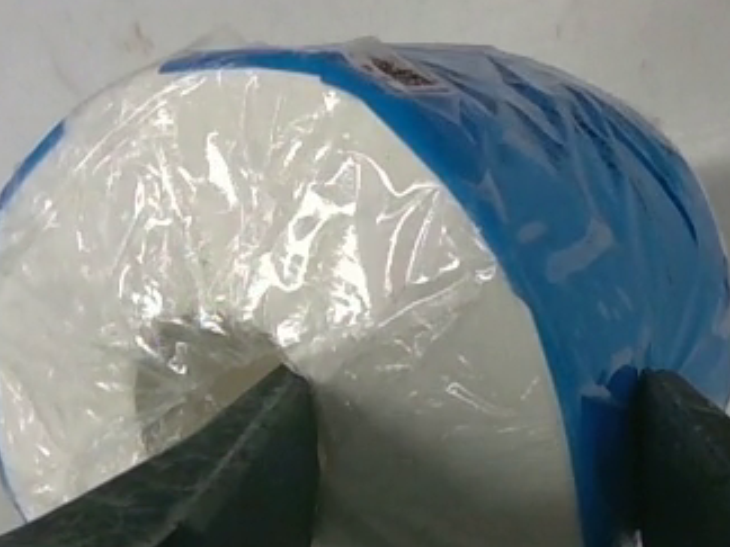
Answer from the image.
1. For this image, determine the depth of the spot at pixel x=417, y=516. Measure in meters.
It's 0.131 m away.
2. Work out how far the spot at pixel x=620, y=327 is from the camera's viewpoint. Measure in meters.
0.132 m, roughly.
3. Work out how far the spot at pixel x=668, y=514 is from the spot at pixel x=517, y=39. Measure in meters.
I'd say 0.266 m.
4. Where along the depth axis is the spot at pixel x=668, y=514, counting from the camera (meters)?
The depth is 0.109 m.
